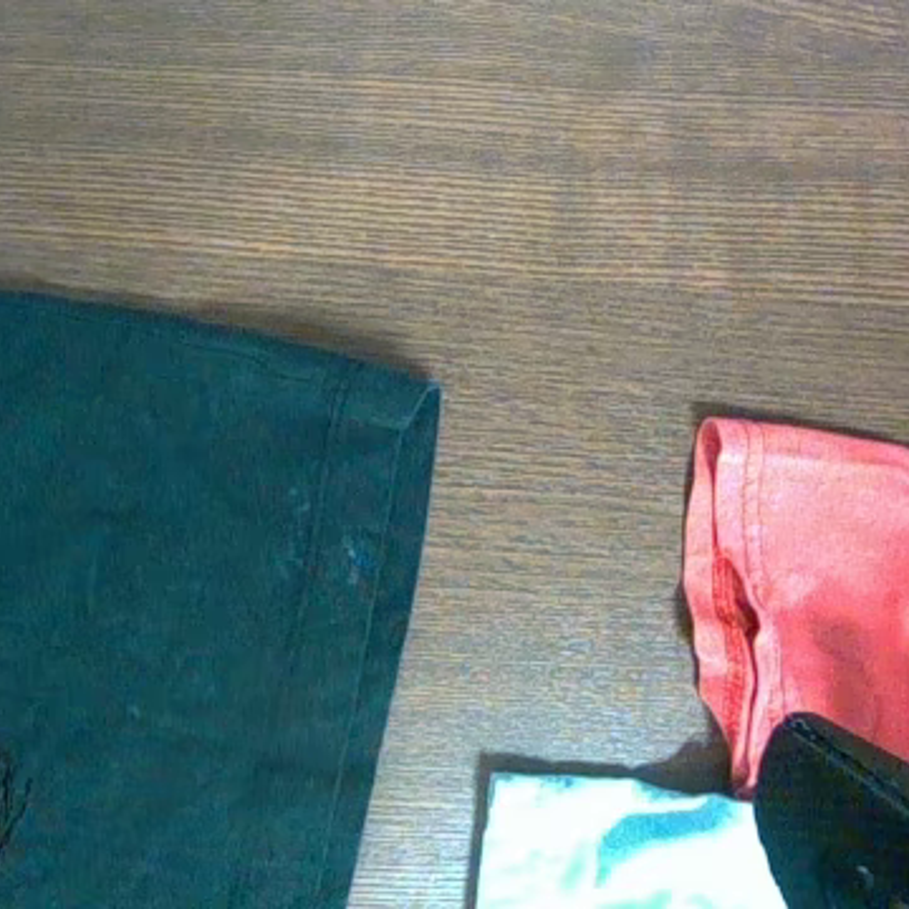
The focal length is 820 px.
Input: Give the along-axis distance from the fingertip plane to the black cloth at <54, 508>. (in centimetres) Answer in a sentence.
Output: The remaining forward travel before the fingers are even with the black cloth at <54, 508> is 14.6 cm.
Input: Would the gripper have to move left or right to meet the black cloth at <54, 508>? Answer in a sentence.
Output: With the gripper as reference, the black cloth at <54, 508> sits to the left.
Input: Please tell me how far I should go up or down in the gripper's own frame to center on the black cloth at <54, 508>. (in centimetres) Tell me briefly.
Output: It's 4.7 cm down.
